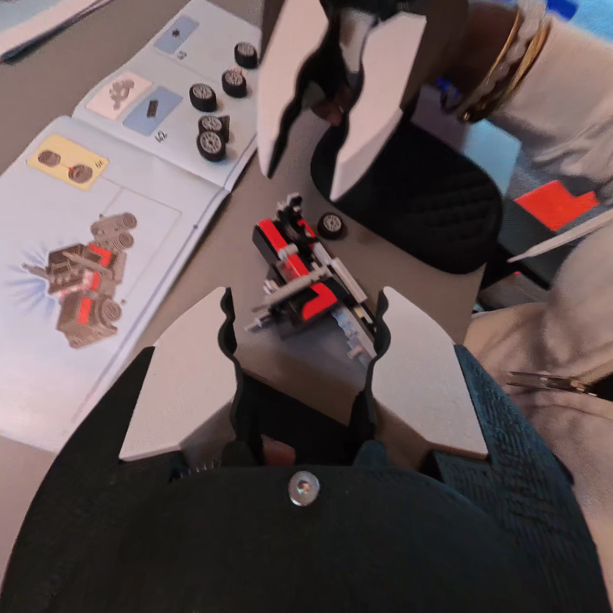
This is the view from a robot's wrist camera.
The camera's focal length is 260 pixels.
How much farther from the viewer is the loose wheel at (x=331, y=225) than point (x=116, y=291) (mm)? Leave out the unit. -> 42
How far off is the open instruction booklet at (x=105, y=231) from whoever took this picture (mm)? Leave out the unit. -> 178
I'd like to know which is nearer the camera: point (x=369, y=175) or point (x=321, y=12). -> point (x=321, y=12)
